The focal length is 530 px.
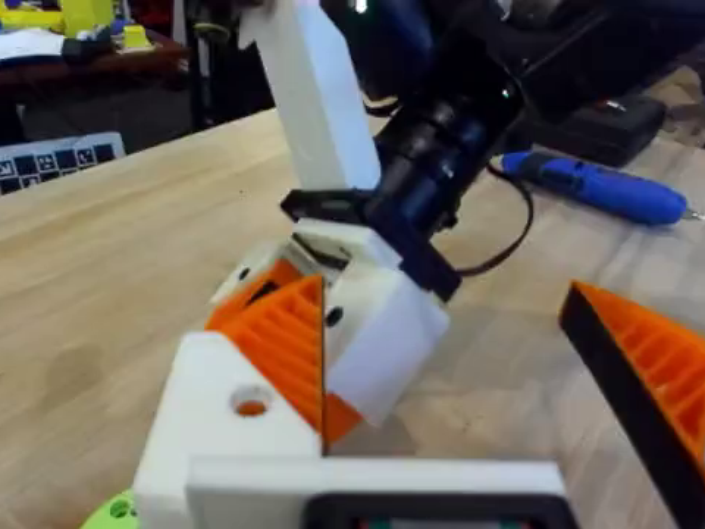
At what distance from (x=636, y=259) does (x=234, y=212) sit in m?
0.422

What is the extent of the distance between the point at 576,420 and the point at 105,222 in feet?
1.521

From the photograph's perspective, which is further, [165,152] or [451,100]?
[165,152]

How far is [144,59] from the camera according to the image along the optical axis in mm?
1464

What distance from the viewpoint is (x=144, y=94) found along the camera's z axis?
11.041 ft

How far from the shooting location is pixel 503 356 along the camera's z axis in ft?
1.398

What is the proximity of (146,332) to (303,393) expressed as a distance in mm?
328

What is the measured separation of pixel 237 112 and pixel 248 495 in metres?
2.799

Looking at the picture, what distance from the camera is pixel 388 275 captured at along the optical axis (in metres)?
0.235

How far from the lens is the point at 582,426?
377mm

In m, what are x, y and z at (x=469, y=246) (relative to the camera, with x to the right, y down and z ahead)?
(0.119, -0.019, 0.560)

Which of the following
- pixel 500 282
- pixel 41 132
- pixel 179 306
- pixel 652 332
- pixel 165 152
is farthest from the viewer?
pixel 41 132

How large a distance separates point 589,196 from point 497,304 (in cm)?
24.7

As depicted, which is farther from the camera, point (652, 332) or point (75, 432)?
point (75, 432)

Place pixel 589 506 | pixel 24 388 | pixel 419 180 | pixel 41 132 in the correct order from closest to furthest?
pixel 419 180
pixel 589 506
pixel 24 388
pixel 41 132

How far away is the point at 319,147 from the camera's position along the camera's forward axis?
253 millimetres

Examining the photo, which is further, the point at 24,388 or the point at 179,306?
the point at 179,306

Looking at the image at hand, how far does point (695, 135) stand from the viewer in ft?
4.736

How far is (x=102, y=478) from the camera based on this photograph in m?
0.306

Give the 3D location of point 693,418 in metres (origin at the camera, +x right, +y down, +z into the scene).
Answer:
(0.072, 0.032, 0.117)

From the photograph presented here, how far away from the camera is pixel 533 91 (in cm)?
28.2

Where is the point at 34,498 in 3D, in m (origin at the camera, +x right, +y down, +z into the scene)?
(-0.181, 0.133, 0.291)

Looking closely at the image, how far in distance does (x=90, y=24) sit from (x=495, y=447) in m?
1.582
